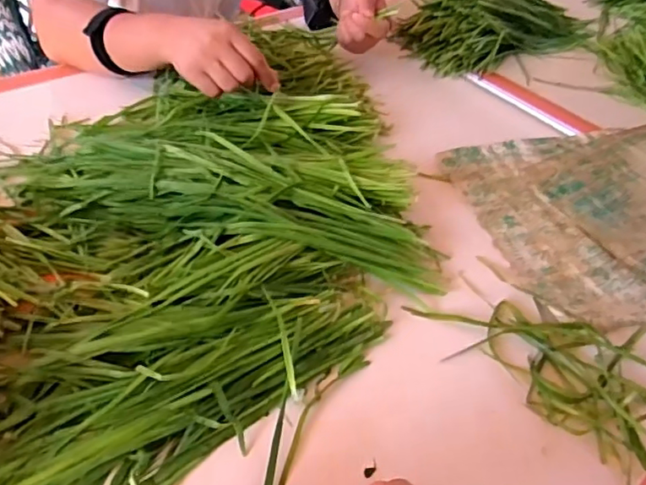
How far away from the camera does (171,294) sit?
1.414 feet

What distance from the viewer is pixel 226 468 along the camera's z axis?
1.257ft

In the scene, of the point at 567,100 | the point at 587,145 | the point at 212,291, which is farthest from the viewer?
the point at 567,100

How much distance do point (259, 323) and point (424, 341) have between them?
134 millimetres

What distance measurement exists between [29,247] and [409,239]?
12.76 inches

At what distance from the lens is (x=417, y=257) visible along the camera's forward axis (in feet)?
1.687

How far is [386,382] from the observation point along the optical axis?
436 millimetres

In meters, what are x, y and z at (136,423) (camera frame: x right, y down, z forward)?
(-0.123, 0.120, 0.386)

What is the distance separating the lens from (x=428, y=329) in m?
0.467

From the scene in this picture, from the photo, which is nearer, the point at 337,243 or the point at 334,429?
the point at 334,429

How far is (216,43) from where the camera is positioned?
1.878 feet

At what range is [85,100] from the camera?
0.679 meters

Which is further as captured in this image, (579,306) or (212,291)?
(579,306)

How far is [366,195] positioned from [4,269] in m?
0.308

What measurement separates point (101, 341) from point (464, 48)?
607mm

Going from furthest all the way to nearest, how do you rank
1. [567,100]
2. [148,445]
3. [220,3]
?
[220,3] > [567,100] > [148,445]

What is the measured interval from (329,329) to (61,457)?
0.651 feet

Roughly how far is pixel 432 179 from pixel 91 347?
1.187 ft

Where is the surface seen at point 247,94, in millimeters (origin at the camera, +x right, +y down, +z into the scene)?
(-87, -170, 648)

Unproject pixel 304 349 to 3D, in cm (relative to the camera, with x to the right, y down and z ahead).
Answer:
(-1.4, 8.1, 43.4)

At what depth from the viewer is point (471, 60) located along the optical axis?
778mm

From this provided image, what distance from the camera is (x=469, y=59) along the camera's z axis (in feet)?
2.541

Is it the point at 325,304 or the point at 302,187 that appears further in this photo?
the point at 302,187
